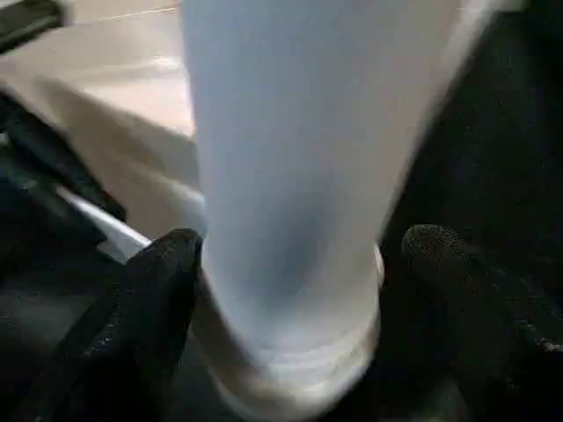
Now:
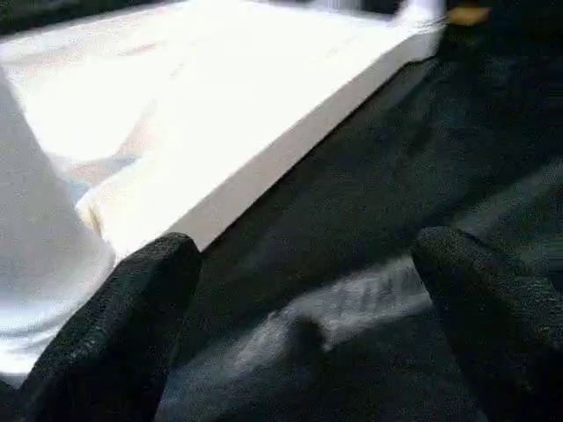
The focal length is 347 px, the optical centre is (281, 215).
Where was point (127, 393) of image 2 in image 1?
on the gripper
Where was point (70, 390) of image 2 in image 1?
on the gripper
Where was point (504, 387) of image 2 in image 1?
on the gripper
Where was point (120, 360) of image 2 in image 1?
on the gripper
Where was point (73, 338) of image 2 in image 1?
on the gripper
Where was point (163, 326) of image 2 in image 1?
on the gripper
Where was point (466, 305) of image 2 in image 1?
on the gripper
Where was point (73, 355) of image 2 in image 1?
on the gripper
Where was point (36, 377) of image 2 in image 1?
on the gripper
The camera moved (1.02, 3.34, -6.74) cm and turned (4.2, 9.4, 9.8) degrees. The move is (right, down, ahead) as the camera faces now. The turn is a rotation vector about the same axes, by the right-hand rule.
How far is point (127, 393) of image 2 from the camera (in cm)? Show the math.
In image 1: it moves with the camera, so can't triangulate
Depth ≈ 6.6 cm
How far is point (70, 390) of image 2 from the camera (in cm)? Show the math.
In image 1: it moves with the camera, so can't triangulate
Depth ≈ 5.4 cm
